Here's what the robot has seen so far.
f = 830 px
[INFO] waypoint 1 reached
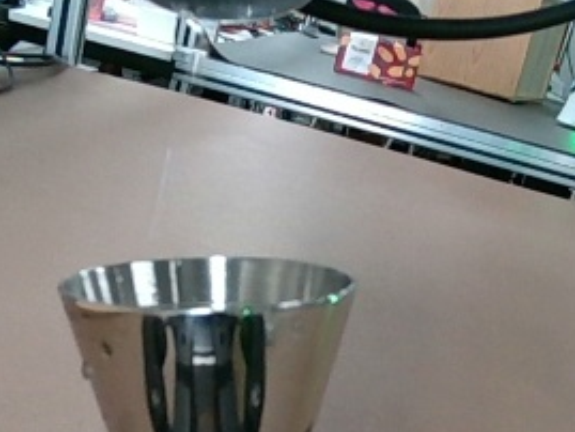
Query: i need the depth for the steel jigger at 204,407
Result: 10.9 cm.
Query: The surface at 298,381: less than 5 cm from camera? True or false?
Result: False.
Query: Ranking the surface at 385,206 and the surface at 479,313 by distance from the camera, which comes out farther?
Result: The surface at 385,206.
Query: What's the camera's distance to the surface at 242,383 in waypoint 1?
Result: 10.9 cm.
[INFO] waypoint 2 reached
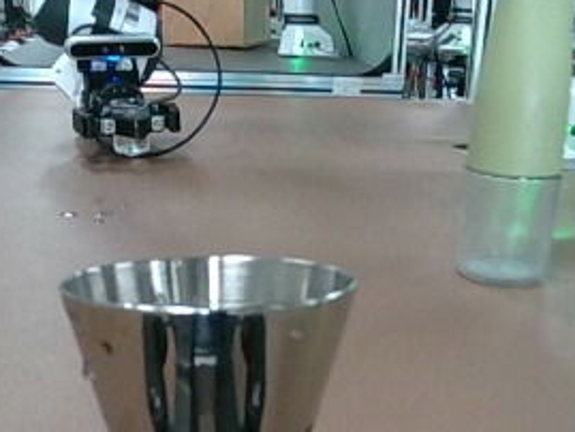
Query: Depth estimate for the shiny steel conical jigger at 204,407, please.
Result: 11.6 cm.
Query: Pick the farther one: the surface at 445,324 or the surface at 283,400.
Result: The surface at 445,324.
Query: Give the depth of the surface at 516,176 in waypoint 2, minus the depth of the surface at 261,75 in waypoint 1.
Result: -118.1 cm.
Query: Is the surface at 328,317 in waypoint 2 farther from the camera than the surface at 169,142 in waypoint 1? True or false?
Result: False.
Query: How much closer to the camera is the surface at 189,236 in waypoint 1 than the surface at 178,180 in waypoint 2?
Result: 34.6 cm.
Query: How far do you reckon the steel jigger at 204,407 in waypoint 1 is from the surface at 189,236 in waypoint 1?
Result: 48.5 cm.
